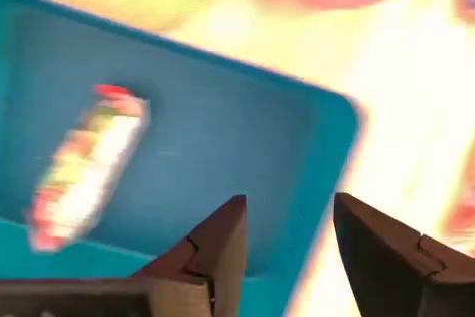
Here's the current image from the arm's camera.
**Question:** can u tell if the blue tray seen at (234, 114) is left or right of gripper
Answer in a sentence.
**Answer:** From the hand's current position, the blue tray seen at (234, 114) is to the left.

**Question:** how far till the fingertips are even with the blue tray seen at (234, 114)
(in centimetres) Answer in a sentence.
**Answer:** The along-axis distance from the fingertips to the blue tray seen at (234, 114) works out to 14.9 cm.

